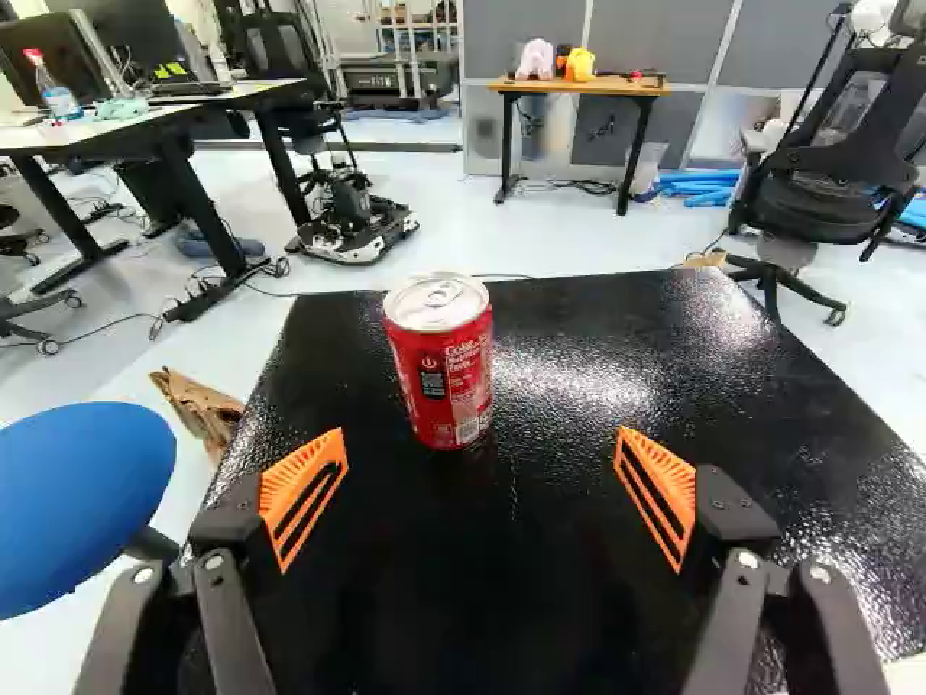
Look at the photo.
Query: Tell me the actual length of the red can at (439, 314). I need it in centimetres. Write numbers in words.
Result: eleven centimetres
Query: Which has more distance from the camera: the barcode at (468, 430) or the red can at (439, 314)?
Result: the barcode
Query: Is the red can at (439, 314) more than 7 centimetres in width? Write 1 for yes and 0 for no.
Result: 0
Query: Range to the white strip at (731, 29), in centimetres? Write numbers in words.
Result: two hundred four centimetres
